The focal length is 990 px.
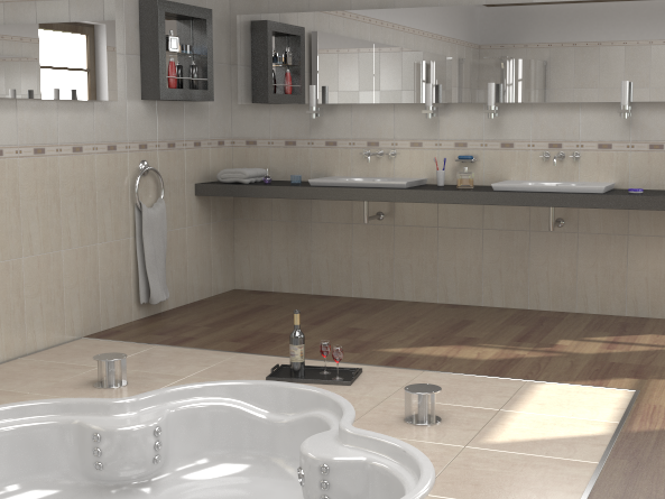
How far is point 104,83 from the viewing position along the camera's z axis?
5.53m

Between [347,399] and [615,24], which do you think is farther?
[615,24]

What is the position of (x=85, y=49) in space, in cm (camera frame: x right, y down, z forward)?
(-131, -107, 537)

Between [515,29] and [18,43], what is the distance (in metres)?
2.87

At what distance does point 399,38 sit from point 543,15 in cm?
93

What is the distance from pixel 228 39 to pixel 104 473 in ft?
11.8

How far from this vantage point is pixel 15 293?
5.10 meters

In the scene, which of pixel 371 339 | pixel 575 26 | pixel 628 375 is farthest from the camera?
pixel 575 26

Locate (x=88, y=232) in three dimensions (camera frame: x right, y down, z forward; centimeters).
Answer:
(-135, -9, 560)

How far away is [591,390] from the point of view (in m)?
4.37

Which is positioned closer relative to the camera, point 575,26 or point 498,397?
point 498,397

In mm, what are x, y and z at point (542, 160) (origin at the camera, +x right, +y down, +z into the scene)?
(1301, -550, 6101)

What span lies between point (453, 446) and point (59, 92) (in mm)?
2855

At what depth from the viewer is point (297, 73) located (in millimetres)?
6623

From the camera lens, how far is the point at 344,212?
6694mm

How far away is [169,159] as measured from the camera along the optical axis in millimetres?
6292

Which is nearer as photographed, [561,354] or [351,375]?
[351,375]

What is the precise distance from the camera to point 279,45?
665cm

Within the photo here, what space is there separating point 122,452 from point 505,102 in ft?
10.6

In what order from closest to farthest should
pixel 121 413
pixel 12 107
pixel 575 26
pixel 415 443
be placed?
pixel 415 443, pixel 121 413, pixel 12 107, pixel 575 26

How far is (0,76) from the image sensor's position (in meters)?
4.81

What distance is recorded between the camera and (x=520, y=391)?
172 inches

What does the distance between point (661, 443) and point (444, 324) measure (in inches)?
88.9
